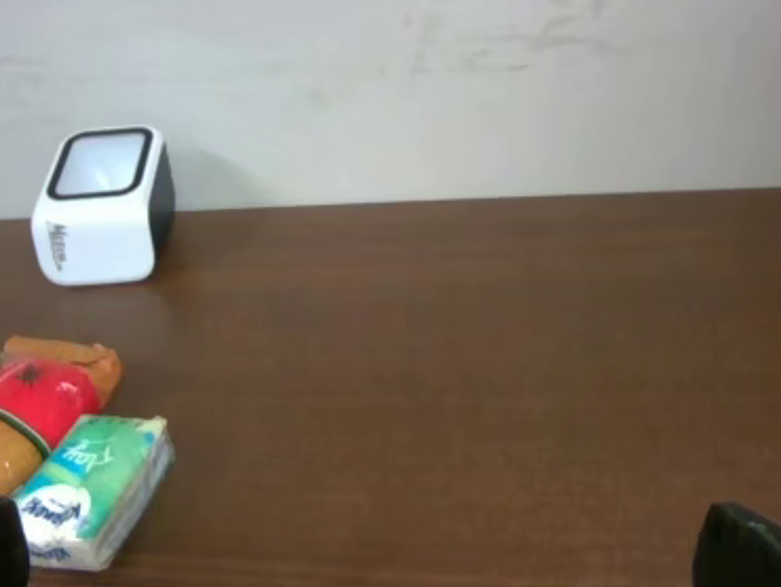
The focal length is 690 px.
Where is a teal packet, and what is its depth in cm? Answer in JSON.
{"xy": [83, 499], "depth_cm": 29.9}
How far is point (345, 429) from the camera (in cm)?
36.9
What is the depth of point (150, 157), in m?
0.550
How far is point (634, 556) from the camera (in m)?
0.287
